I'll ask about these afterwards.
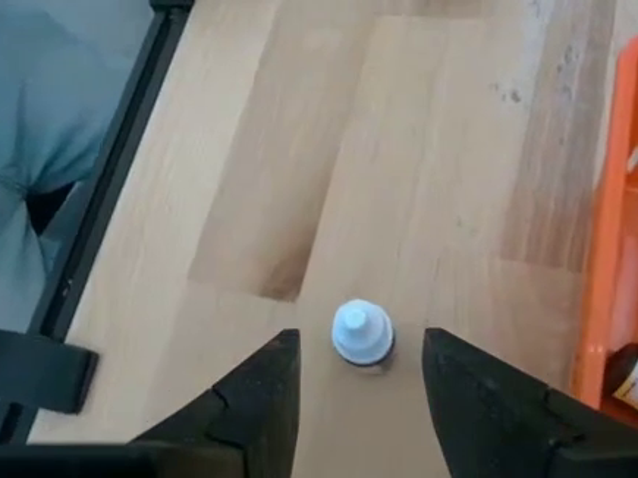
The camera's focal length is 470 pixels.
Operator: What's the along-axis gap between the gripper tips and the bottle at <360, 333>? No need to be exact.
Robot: 16 millimetres
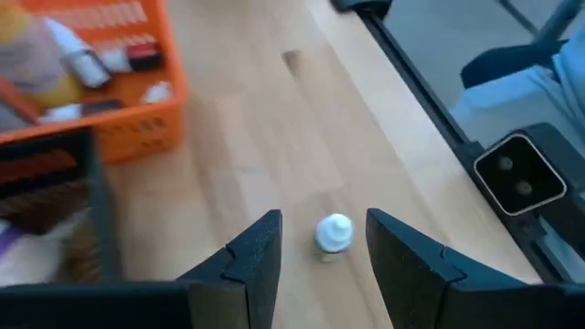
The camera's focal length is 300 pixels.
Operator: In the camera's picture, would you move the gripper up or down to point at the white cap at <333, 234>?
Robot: down
